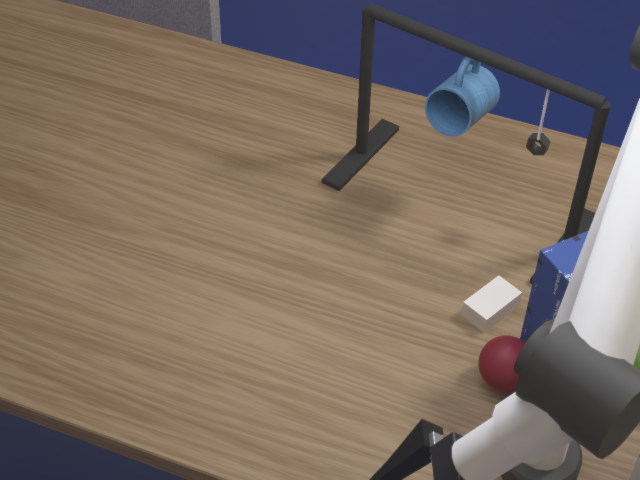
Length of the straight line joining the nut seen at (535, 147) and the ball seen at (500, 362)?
0.30m.
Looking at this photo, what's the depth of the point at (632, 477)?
1.24m.
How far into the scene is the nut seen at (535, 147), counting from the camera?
1.45m.
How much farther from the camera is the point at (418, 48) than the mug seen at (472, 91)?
1.85m.
